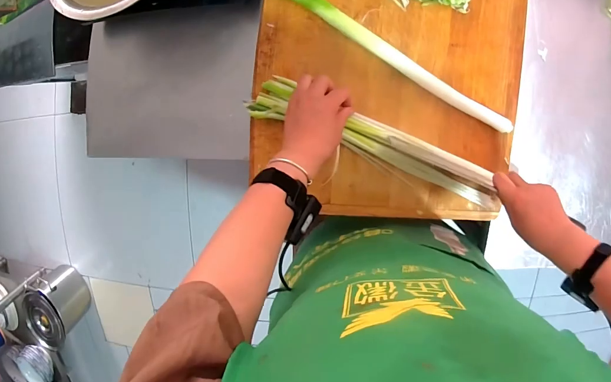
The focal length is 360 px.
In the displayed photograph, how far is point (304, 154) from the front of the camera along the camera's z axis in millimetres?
459

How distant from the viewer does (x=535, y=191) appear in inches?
15.80

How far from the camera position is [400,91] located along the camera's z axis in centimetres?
54.2

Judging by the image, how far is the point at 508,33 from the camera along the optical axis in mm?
491

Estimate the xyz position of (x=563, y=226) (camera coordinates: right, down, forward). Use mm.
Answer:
(312, 43, 362)

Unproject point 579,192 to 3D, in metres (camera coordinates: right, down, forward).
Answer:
(0.532, -0.002, 0.568)

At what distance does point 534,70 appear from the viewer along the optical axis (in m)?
0.535

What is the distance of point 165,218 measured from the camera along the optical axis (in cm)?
146.1

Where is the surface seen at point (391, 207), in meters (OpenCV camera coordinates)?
(0.140, 0.027, 0.581)

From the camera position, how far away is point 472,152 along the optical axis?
0.545 metres

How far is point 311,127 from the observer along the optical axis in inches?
18.41

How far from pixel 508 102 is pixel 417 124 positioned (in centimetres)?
16.4

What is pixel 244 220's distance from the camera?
1.291 ft
